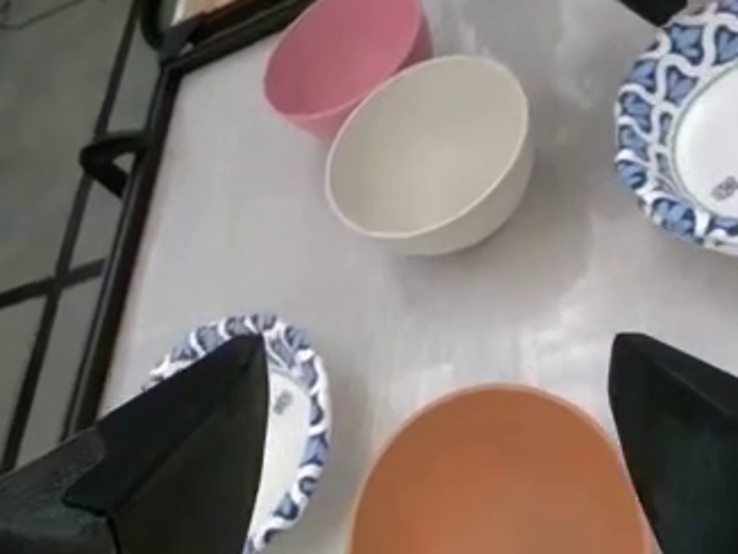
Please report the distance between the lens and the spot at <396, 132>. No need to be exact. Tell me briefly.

Close to 55 cm.

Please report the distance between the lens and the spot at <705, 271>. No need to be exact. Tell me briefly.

Close to 44 cm.

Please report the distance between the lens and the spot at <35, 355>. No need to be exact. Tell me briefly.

Close to 205 cm.

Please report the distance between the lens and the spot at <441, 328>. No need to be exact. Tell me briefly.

Close to 52 cm.

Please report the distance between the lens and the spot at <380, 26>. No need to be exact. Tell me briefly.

Close to 63 cm.

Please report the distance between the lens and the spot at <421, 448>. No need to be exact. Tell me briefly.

Close to 40 cm.

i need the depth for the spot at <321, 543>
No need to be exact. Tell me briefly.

Around 48 cm.

